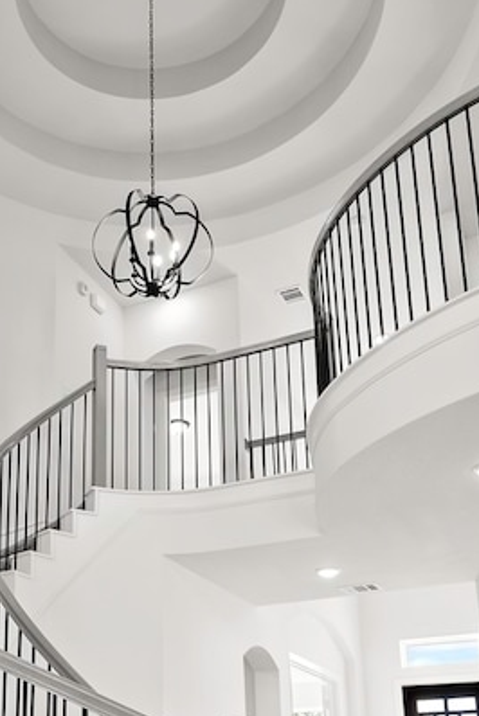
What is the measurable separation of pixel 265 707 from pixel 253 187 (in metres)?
5.00

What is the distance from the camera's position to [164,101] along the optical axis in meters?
9.18

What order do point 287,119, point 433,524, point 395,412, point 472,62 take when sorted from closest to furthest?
point 395,412 → point 433,524 → point 472,62 → point 287,119

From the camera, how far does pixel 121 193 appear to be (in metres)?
9.72

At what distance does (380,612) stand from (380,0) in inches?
256

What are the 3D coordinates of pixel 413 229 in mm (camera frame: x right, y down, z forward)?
(1595, -1172, 9489)

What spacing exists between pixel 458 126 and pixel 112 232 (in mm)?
3192

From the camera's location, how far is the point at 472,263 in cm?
963

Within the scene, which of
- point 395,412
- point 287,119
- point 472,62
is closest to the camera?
point 395,412

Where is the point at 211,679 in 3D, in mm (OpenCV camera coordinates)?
(-214, 2502, 7303)

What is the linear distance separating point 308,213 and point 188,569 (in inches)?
169

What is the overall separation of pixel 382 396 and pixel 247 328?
5067mm

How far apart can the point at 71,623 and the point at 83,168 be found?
4.80 meters

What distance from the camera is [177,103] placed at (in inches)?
362

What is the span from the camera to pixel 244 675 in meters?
8.04

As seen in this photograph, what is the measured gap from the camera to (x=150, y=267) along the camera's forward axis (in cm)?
678

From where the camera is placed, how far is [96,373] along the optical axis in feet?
25.0

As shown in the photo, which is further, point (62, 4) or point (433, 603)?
point (433, 603)

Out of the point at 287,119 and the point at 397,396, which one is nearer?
the point at 397,396

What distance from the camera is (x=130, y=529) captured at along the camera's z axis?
708 centimetres

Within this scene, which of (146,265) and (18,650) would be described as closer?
(18,650)

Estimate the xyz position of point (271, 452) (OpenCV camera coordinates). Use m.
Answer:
(0.30, 0.95, 9.61)

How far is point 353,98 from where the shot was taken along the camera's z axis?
8701 millimetres
